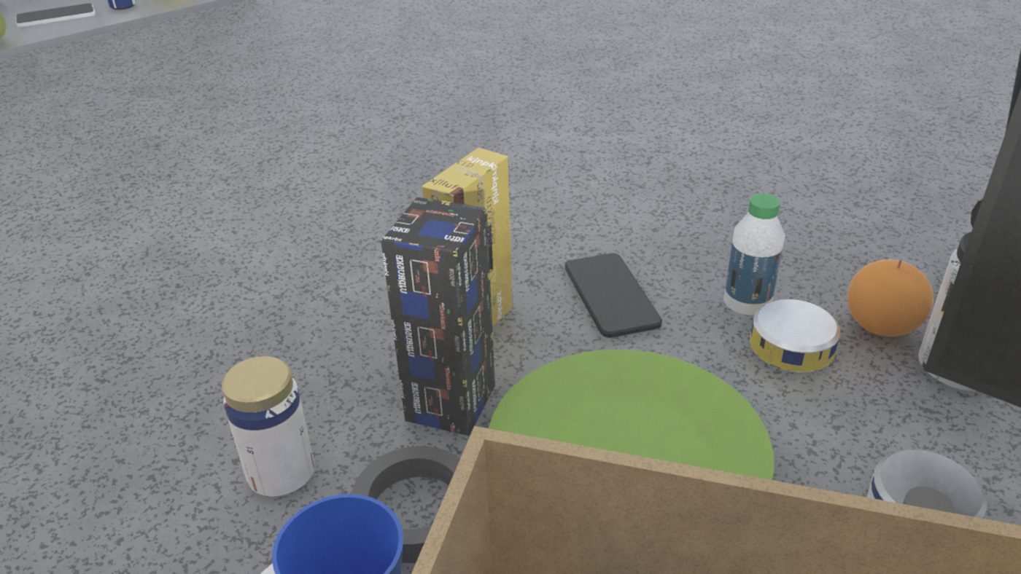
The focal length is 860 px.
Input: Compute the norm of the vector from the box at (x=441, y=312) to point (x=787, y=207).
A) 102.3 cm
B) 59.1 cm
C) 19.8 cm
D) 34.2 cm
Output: B) 59.1 cm
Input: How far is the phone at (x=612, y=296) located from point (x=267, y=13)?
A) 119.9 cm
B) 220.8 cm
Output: A) 119.9 cm
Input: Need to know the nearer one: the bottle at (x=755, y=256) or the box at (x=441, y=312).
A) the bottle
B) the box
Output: B) the box
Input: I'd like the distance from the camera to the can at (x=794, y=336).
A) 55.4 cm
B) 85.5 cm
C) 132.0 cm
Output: B) 85.5 cm
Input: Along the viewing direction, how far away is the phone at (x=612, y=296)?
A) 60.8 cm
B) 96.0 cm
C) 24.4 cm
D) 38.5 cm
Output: B) 96.0 cm
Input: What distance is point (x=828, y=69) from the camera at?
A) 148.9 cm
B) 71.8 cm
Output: A) 148.9 cm
